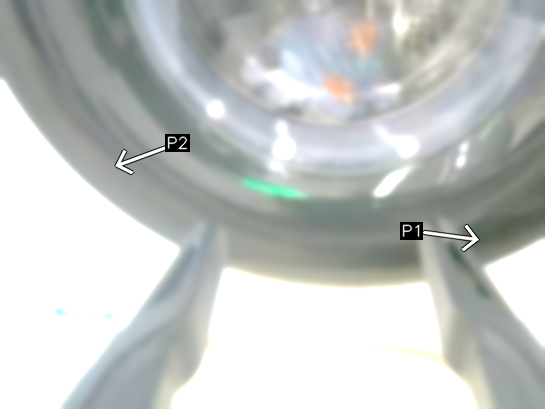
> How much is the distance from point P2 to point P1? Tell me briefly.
Estimated: 10.5 in.
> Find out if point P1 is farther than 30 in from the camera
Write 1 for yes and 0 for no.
0
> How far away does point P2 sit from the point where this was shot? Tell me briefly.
Somewhere near 14.4 in.
